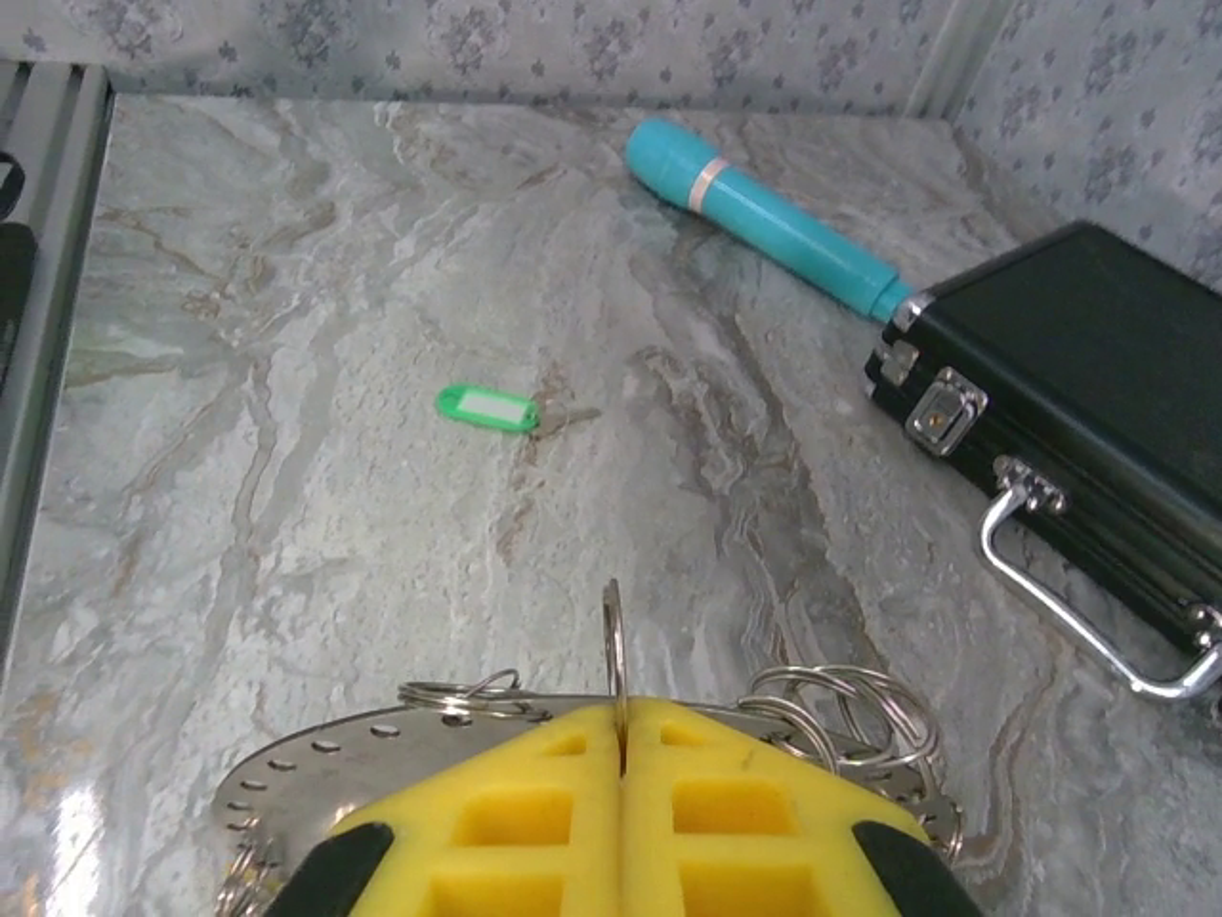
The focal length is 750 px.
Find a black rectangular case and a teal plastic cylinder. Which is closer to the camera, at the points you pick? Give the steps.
Black rectangular case: at (1089, 373), depth ≈ 34.3 cm
Teal plastic cylinder: at (764, 207), depth ≈ 46.8 cm
Compare the depths: 34.3 < 46.8
Closer to the camera: black rectangular case
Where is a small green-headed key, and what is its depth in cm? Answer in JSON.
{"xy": [485, 407], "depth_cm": 34.9}
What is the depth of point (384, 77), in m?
0.58
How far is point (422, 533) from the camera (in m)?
0.30
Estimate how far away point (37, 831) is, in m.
0.21
